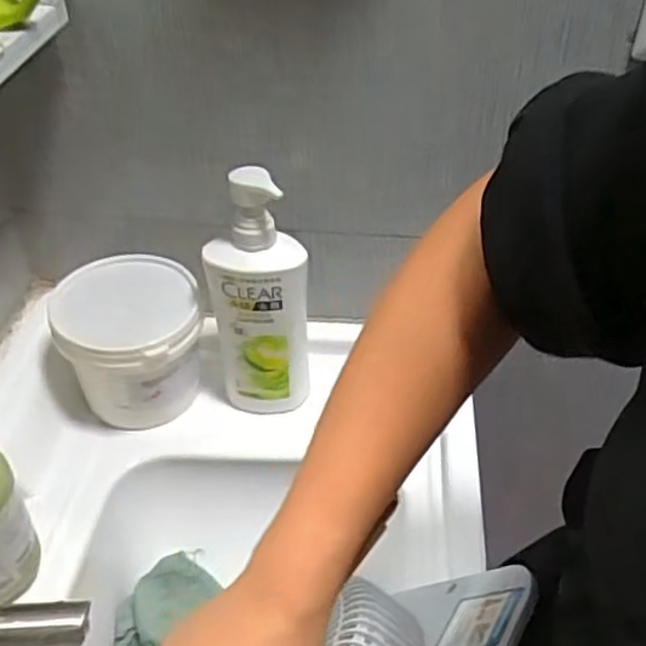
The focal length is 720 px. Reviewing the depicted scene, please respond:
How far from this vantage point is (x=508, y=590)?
444 millimetres

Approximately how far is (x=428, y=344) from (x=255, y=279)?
1.047ft

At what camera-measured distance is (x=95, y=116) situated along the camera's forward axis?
691mm

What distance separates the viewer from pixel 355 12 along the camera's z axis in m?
0.597

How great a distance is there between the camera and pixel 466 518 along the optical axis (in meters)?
0.577

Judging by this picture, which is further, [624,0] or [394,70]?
[394,70]

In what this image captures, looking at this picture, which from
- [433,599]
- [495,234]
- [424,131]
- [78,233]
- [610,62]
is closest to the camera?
[495,234]

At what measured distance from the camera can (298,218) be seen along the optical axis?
0.747 meters

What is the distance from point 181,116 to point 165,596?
44.3 cm

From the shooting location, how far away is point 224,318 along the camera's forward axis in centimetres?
66.7

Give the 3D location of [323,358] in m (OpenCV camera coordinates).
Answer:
(0.004, 0.038, 0.782)

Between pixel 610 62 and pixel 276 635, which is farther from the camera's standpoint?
pixel 610 62

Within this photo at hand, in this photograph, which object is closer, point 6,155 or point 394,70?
point 394,70

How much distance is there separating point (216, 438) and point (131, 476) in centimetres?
8.2

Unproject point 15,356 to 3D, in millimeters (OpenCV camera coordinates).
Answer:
(-274, 31, 713)

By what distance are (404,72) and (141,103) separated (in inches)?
9.34

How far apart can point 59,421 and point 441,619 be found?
1.339 feet

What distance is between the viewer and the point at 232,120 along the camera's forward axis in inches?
27.18

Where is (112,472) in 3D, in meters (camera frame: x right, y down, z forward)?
(-0.187, 0.137, 0.698)

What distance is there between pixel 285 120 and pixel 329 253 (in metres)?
0.137

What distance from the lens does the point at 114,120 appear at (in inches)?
27.41

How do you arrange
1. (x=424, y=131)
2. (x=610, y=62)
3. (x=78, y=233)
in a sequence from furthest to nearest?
1. (x=78, y=233)
2. (x=424, y=131)
3. (x=610, y=62)

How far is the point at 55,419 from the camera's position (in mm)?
708
